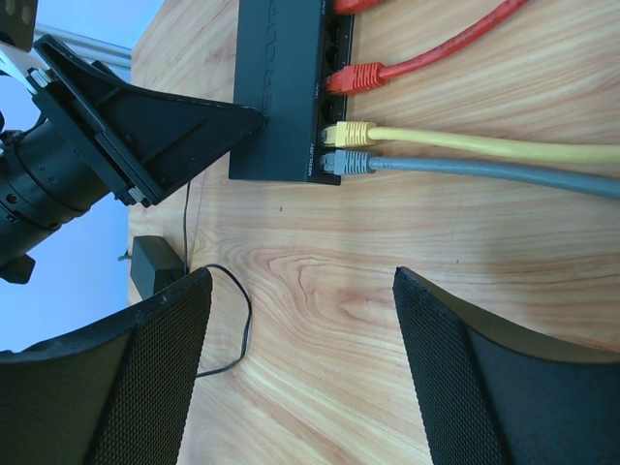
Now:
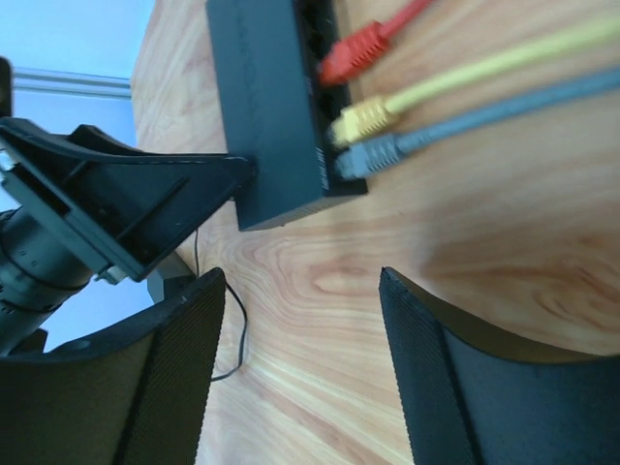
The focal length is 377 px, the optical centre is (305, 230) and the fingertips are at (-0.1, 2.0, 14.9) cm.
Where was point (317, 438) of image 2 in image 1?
[317, 454]
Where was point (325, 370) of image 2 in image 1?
[340, 392]
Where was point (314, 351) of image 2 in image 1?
[329, 371]
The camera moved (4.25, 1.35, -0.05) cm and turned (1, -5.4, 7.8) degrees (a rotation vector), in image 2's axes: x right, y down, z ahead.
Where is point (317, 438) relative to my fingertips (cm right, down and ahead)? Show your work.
Match in image 1: (317, 454)
Lens distortion: small
Corrected for the turn = (317, 454) rotated by (-1, 5.4, -7.8) degrees = (385, 459)
Shift in x = 385 - 317 = 68 px
Pixels from centre = 385 - 305 = 80 px
Depth = (focal length · move right - pixels from centre · move ahead) / shift = (377 · 4.25 - 80 · (-0.05)) / 68 = (1602.25 - (-4)) / 68 = 1606.25 / 68 = 23.6 cm
Right of the camera = (x - centre x) · depth / focal length = (317 - 305) · 23.6 / 377 = 0.8 cm
Down from the camera = (y - centre y) · depth / focal length = (438 - 230) · 23.6 / 377 = 13.0 cm
From the fingertips = (right, down, depth) - fingertips = (0.8, 13.0, 23.6) - (-0.1, 2.0, 14.9) = (0.9, 11.0, 8.7) cm
Between the fingers? no
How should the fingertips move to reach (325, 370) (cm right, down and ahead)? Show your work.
Match in image 1: (340, 392)
Lens distortion: small
Corrected for the turn = (340, 392) rotated by (-1, 5.4, -7.8) degrees = (399, 394)
Shift in x = 399 - 325 = 74 px
Pixels from centre = 399 - 305 = 94 px
Depth = (focal length · move right - pixels from centre · move ahead) / shift = (377 · 4.25 - 94 · (-0.05)) / 74 = (1602.25 - (-4.7)) / 74 = 1606.95 / 74 = 21.7 cm
Right of the camera = (x - centre x) · depth / focal length = (325 - 305) · 21.7 / 377 = 1.2 cm
Down from the camera = (y - centre y) · depth / focal length = (370 - 230) · 21.7 / 377 = 8.1 cm
From the fingertips = (right, down, depth) - fingertips = (1.2, 8.1, 21.7) - (-0.1, 2.0, 14.9) = (1.3, 6.1, 6.8) cm
Between the fingers? no
